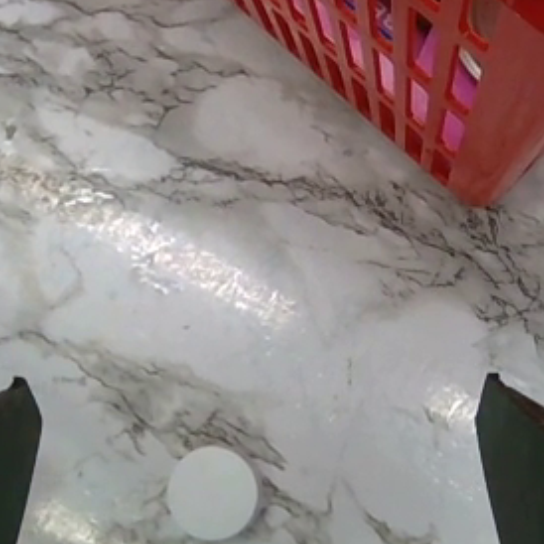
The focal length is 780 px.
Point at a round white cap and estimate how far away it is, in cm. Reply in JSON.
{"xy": [213, 487], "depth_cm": 32.4}
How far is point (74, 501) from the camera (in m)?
0.342
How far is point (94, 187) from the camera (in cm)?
36.7
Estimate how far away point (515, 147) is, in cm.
23.2
